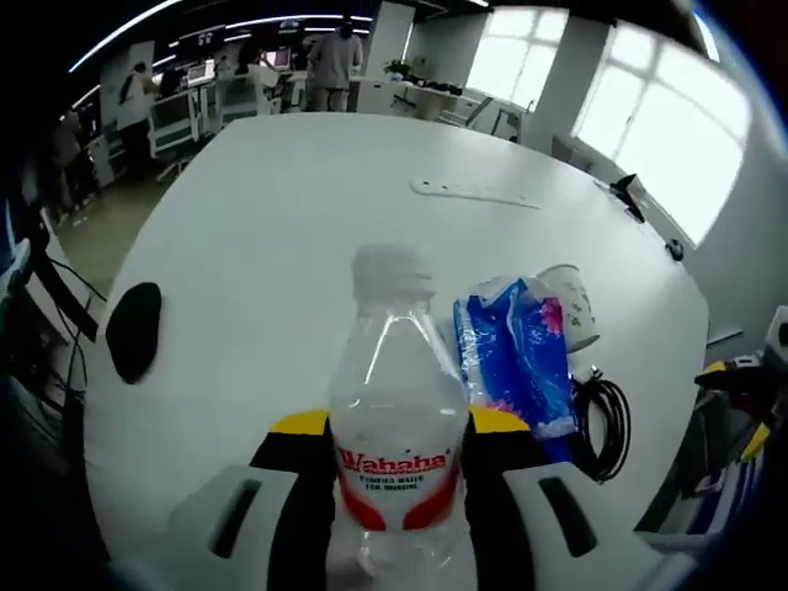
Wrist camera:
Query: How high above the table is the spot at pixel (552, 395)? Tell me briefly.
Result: It's 52 millimetres up.
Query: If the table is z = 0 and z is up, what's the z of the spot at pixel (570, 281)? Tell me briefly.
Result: Its height is 65 millimetres.
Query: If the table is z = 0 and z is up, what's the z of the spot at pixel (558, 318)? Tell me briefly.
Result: It's 42 millimetres up.
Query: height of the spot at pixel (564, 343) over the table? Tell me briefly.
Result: Its height is 34 millimetres.
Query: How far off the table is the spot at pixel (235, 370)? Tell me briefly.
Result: It's 0 millimetres up.
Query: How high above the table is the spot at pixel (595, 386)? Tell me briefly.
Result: It's 19 millimetres up.
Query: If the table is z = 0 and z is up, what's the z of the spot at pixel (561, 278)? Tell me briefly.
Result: It's 62 millimetres up.
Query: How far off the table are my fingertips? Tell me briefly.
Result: The drop is 66 millimetres.
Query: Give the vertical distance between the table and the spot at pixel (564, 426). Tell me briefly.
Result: It's 51 millimetres up.
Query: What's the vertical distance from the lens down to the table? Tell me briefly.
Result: The camera is at 192 millimetres.
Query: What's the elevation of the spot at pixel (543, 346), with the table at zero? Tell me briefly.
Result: It's 30 millimetres up.
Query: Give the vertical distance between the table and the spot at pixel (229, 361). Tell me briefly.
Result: Its height is 0 millimetres.
